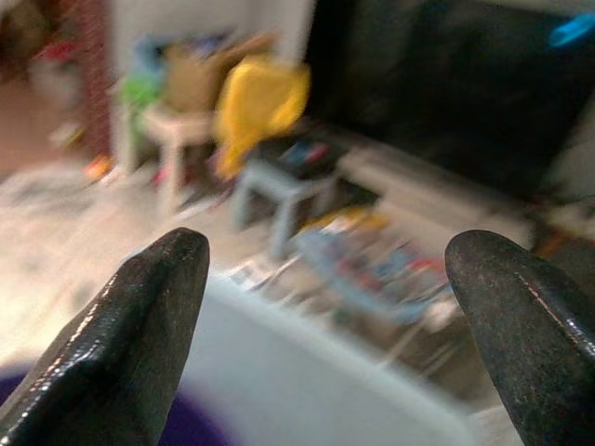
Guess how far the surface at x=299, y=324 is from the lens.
31.6 cm.

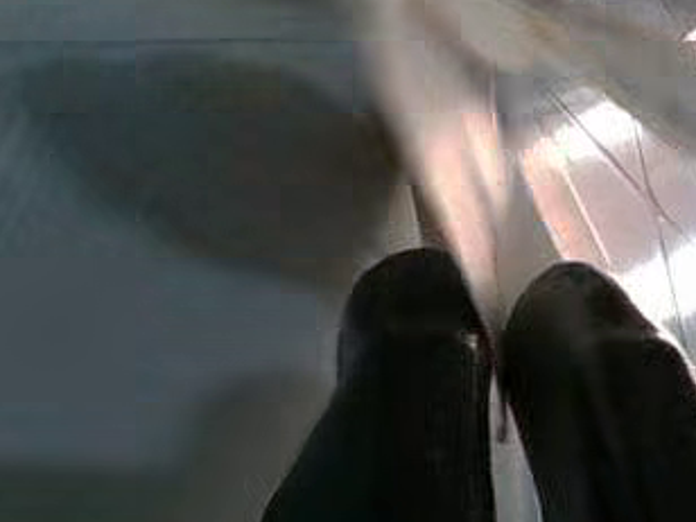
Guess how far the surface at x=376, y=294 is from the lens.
8.5 cm.

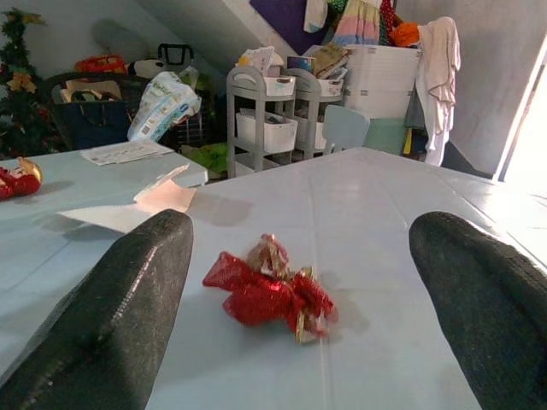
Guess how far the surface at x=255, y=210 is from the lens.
39.2 cm.

